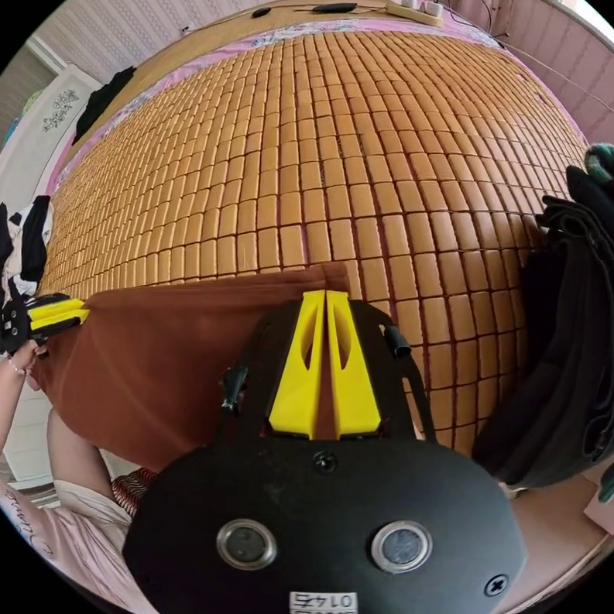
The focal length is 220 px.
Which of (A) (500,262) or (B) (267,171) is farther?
(B) (267,171)

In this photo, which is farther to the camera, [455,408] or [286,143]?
[286,143]

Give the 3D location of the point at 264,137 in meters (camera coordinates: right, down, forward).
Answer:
(-0.057, -0.203, 0.214)

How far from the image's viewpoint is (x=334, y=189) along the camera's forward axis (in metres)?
0.19

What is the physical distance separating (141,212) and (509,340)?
1.539 feet

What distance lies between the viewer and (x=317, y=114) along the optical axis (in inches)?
7.91

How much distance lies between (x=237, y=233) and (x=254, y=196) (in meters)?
0.04

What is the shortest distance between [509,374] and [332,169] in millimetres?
258

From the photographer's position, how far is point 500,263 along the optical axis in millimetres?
144

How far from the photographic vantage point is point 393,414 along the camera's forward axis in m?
0.06

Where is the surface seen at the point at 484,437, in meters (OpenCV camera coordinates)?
(0.146, 0.115, 0.127)

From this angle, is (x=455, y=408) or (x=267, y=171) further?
(x=267, y=171)

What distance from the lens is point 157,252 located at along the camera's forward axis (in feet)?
0.75

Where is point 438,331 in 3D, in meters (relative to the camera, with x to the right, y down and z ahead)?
(0.105, 0.021, 0.155)

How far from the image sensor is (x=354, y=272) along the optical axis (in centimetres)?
17.6

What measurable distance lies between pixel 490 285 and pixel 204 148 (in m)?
0.38

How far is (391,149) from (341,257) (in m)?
0.13

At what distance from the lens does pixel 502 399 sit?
0.13m

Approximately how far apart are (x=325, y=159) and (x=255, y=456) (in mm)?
241

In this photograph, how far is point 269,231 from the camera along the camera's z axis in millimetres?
195

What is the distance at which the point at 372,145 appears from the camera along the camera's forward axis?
183mm
